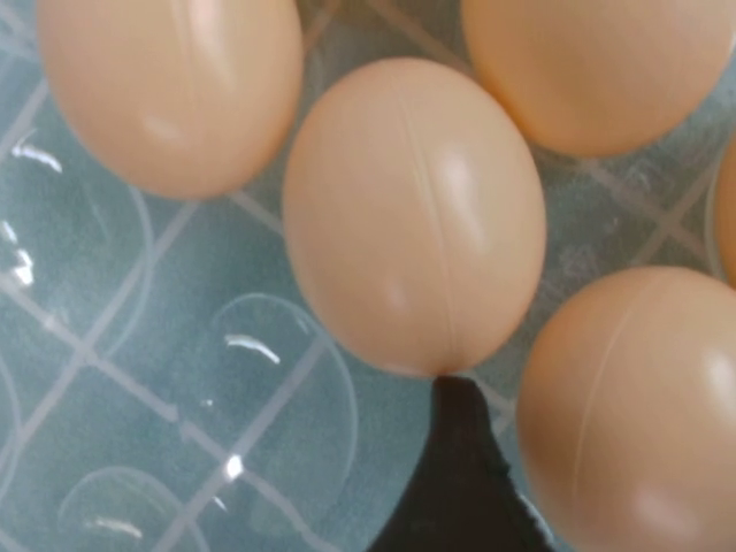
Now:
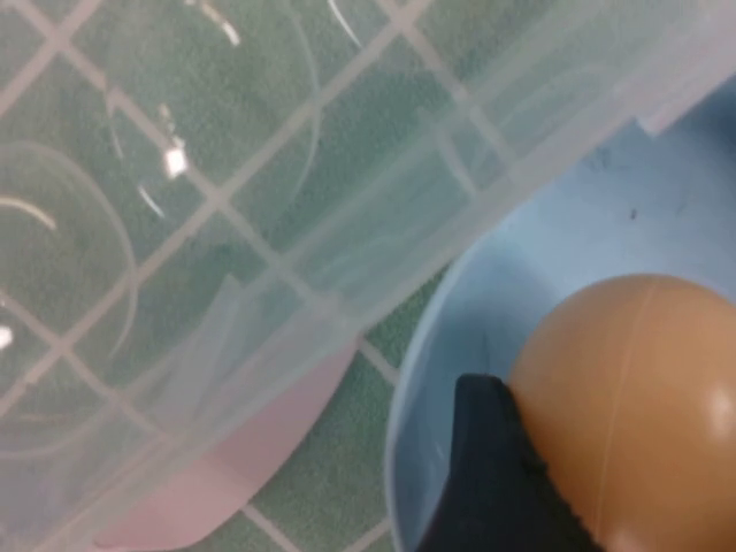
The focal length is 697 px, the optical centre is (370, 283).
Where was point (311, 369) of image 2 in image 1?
out of view
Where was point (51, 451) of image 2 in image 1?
out of view
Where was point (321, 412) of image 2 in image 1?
out of view
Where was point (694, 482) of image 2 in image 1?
out of view
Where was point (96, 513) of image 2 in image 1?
out of view
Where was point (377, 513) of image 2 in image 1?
out of view
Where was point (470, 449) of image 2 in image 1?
on the gripper
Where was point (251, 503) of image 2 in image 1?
out of view
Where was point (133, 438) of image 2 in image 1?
out of view
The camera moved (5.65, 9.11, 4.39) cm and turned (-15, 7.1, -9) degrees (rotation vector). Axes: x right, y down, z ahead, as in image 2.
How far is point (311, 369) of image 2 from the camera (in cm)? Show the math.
In image 1: out of view, so can't triangulate
Estimated depth ≈ 15.2 cm
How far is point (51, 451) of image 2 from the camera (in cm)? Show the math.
In image 1: out of view, so can't triangulate
Estimated depth ≈ 16.2 cm
